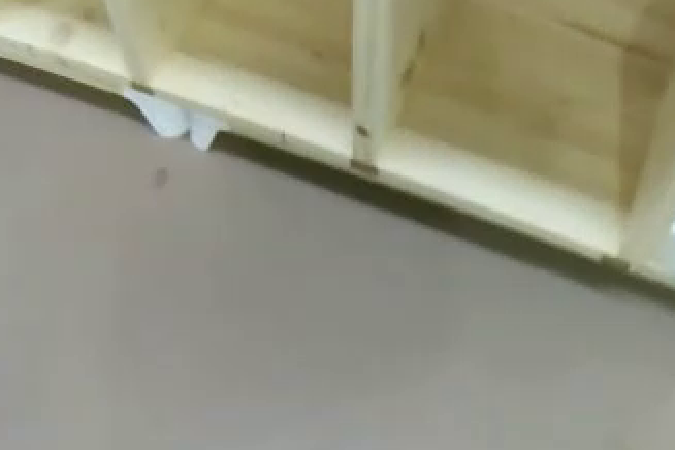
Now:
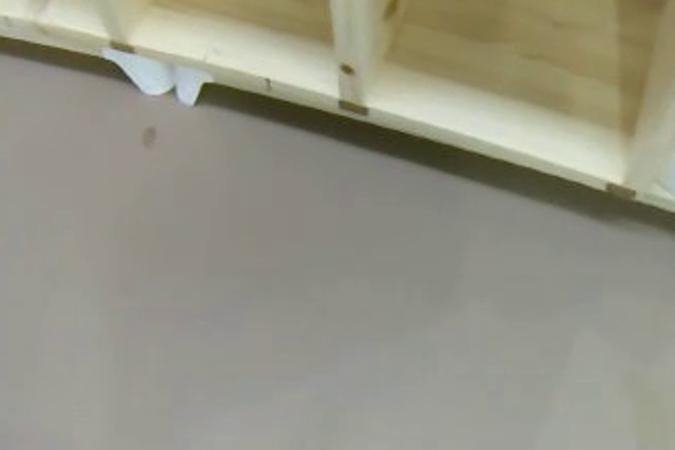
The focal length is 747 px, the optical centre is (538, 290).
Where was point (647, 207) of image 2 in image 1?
[639, 279]
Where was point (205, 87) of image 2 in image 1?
[220, 135]
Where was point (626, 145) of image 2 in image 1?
[623, 219]
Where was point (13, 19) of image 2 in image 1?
[36, 48]
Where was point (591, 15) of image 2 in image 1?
[596, 91]
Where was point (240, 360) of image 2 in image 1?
[239, 402]
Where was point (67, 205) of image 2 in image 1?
[77, 237]
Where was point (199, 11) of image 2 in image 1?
[220, 60]
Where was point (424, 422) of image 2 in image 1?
out of view
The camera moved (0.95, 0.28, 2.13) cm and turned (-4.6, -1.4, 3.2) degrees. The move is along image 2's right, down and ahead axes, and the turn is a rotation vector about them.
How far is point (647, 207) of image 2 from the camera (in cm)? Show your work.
In image 1: (639, 279)
Lens distortion: small
With the camera's turn undone = (639, 279) rotated by (4.6, 1.4, -3.2) degrees = (656, 212)
Disparity in x = 656 - 647 = 9 px, too small to triangulate
Estimated depth: about 57.1 cm
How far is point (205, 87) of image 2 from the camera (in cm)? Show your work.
In image 1: (220, 135)
Lens distortion: too large to triangulate
Estimated depth: about 53.8 cm
